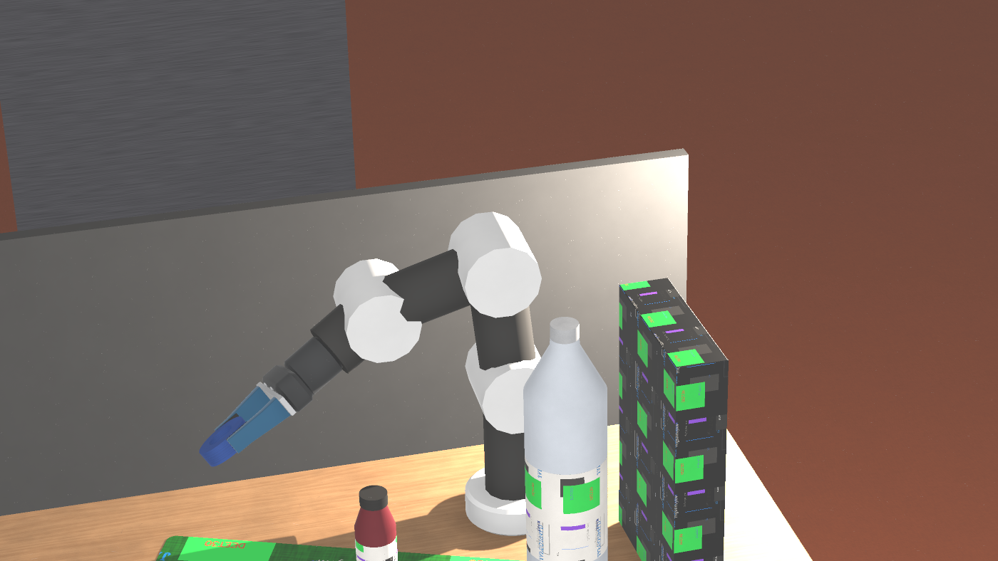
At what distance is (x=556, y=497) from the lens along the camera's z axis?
2411 millimetres

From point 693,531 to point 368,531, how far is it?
341 mm

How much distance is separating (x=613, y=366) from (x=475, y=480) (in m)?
0.37

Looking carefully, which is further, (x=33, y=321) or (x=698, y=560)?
(x=33, y=321)

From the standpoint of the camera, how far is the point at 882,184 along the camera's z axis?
17.408 ft

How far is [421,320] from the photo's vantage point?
2.50 metres

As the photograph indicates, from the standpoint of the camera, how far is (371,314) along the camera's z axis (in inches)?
97.76

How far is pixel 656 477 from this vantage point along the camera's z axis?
7.944ft

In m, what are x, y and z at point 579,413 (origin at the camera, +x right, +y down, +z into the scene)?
(0.083, 0.138, 2.365)

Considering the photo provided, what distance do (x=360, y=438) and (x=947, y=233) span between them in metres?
2.50

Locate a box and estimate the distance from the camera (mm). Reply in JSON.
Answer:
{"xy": [670, 427], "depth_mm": 2344}

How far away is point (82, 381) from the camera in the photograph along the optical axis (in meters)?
2.75

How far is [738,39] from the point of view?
6.13 m

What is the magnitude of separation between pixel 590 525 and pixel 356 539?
0.25m

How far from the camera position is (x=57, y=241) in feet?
8.74

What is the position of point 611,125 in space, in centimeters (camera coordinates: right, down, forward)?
(27.6, -38.1, 564.4)

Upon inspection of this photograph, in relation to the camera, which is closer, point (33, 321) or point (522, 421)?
point (522, 421)
